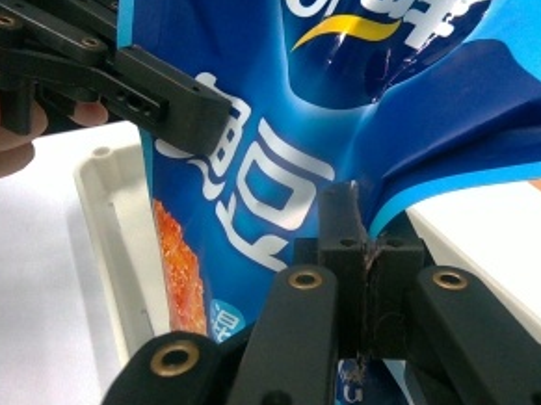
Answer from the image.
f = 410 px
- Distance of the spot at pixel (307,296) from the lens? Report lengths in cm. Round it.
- 6 cm.
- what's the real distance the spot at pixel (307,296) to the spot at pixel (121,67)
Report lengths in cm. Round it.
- 11 cm.
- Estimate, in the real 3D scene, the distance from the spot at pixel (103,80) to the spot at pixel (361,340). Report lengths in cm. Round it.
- 12 cm.
